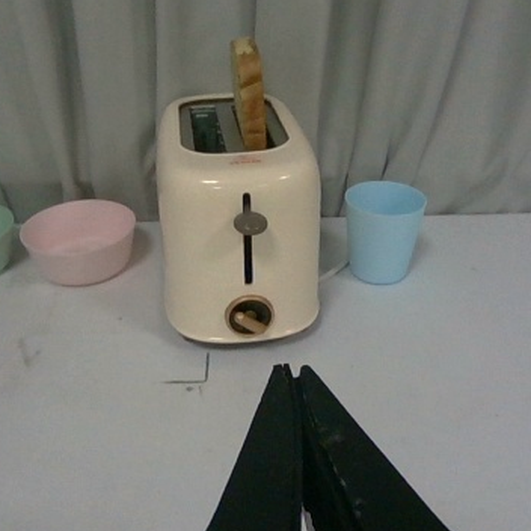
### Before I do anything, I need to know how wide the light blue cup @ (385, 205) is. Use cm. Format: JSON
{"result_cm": 6.5}

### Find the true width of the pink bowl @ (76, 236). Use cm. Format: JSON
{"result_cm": 11.4}

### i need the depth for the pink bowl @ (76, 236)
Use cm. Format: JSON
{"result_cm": 66.8}

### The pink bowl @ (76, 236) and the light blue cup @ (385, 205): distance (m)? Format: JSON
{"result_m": 0.333}

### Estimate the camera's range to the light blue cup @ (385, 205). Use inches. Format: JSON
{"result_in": 23.8}

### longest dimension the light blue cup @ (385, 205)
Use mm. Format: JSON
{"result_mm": 104}

